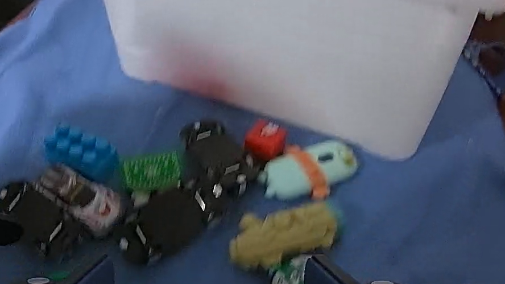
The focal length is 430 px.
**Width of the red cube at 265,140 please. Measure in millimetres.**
The red cube at 265,140: about 24 millimetres.

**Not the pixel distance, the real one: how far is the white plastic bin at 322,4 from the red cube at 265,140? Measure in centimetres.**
Straight line: 8.9 centimetres.

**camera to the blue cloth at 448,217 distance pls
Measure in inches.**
About 9.0 inches from the camera.

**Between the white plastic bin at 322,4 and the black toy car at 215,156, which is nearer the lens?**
The white plastic bin is nearer.

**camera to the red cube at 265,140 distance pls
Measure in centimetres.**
Somewhere near 25.4 centimetres.

